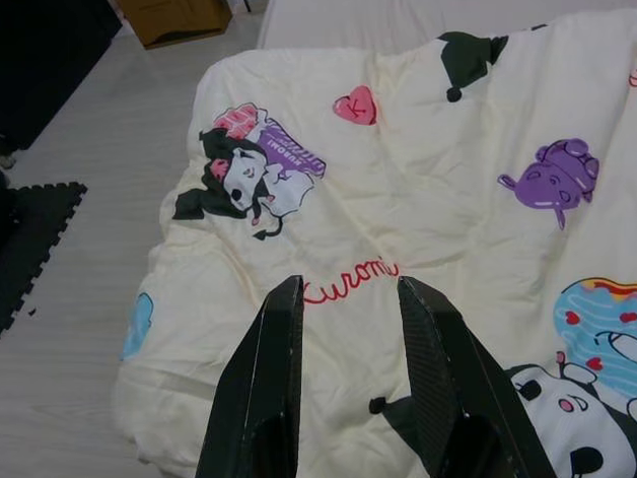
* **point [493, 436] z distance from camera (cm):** 6.8
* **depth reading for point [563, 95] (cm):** 52.6
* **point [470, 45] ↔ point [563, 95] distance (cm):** 14.8
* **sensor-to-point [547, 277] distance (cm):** 41.1
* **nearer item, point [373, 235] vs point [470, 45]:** point [373, 235]
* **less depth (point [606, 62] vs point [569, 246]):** point [569, 246]
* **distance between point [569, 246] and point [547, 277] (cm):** 4.6
